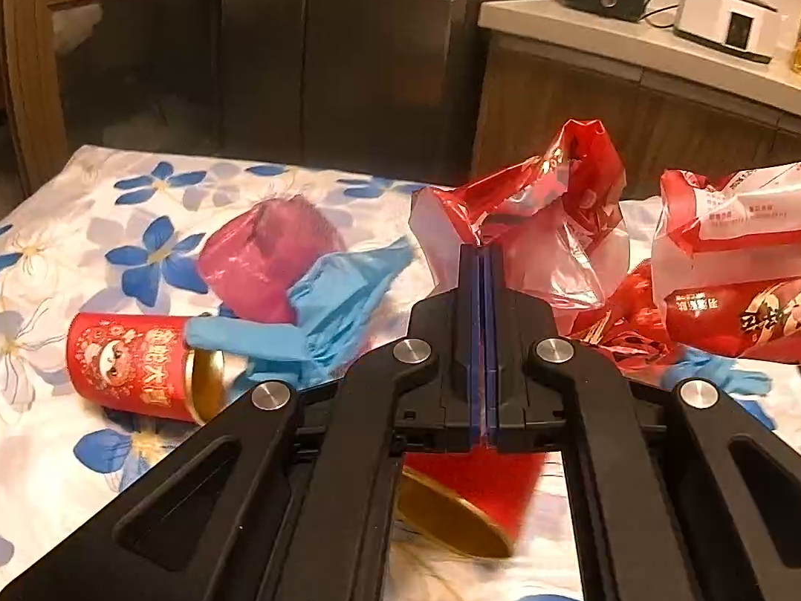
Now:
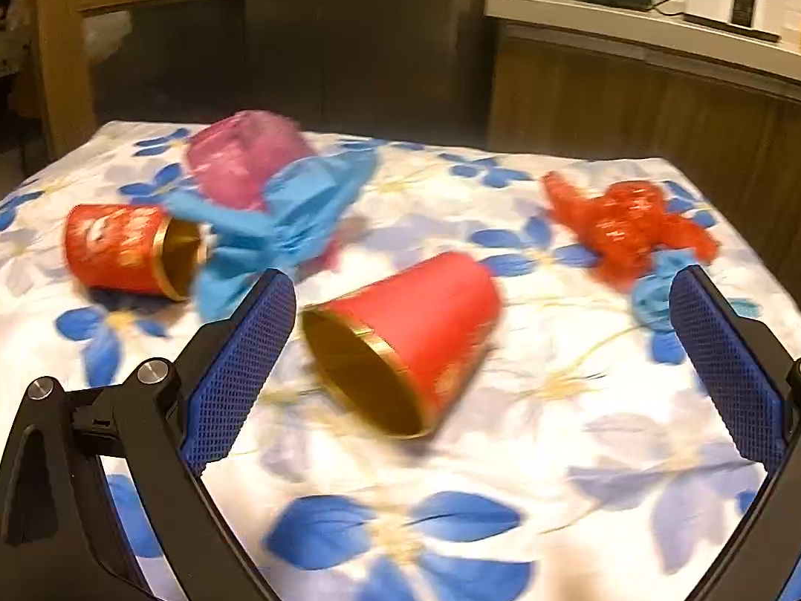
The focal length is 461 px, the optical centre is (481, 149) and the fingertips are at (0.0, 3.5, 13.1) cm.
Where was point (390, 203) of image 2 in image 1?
[413, 277]
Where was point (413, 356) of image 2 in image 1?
[503, 510]
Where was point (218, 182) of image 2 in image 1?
[237, 290]
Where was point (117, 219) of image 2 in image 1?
[131, 345]
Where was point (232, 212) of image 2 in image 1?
[260, 328]
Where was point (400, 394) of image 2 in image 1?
[487, 537]
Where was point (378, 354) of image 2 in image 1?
[468, 513]
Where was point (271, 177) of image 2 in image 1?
[297, 281]
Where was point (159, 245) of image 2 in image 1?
[188, 384]
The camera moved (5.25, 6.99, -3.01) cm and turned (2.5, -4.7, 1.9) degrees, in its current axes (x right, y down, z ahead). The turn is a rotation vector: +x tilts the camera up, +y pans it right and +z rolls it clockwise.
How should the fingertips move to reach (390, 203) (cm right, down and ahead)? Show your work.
Same point in image 1: (413, 277)
Lens distortion: small
Without the rotation = (413, 277) rotated by (-2.5, 4.7, -1.9) degrees = (455, 299)
Shift in y = 299 − 203 = 96 px
Pixels from centre = 299 − 149 = 150 px
Depth = (focal length × move down − pixels from centre × move ahead) / shift = (461 × 6.99 − 150 × (-3.01)) / 96 = (3222.39 − (-451.5)) / 96 = 3673.89 / 96 = 38.3 cm
Right of the camera ≈ -7.7 cm
Down from the camera ≈ 4.5 cm
From the fingertips = (right, down, depth) − fingertips = (-7.7, 4.5, 38.3) − (0.0, 3.5, 13.1) = (-7.7, 1.0, 25.2) cm
Between the fingers? no
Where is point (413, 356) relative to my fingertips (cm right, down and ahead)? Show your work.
Same point in image 1: (503, 510)
Lens distortion: too large to triangulate
Estimated depth ≈ 16.7 cm
Right of the camera ≈ -2.7 cm
Down from the camera ≈ 8.2 cm
From the fingertips = (right, down, depth) − fingertips = (-2.7, 8.2, 16.7) − (0.0, 3.5, 13.1) = (-2.7, 4.7, 3.6) cm
Between the fingers? no
